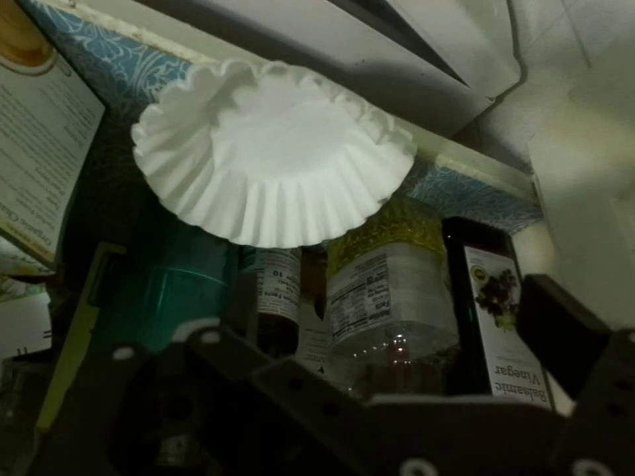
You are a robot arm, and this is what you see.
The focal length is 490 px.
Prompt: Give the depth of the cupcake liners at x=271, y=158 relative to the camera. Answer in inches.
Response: It's roughly 11.8in from the lens.

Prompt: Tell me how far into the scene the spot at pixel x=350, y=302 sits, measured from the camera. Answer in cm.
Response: Roughly 31.5cm from the viewpoint.

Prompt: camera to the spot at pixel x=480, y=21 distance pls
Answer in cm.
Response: It's roughly 34.8cm from the lens.

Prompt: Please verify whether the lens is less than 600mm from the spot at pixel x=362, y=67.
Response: yes

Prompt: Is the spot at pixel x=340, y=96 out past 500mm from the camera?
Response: no

